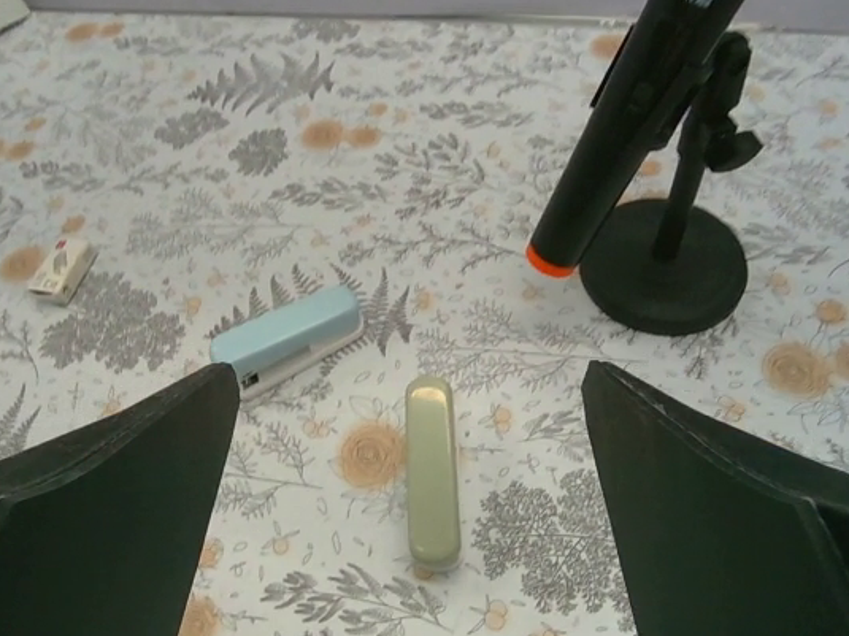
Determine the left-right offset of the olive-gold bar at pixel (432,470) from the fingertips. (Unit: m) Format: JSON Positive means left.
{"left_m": -0.011}
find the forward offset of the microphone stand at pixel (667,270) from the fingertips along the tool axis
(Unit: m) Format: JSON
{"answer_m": 0.211}
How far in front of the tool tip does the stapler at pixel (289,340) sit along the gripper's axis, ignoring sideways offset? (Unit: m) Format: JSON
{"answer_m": 0.160}
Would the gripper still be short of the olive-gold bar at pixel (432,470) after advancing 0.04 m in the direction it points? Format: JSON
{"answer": true}
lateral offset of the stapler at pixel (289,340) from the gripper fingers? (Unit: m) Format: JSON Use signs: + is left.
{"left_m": 0.082}
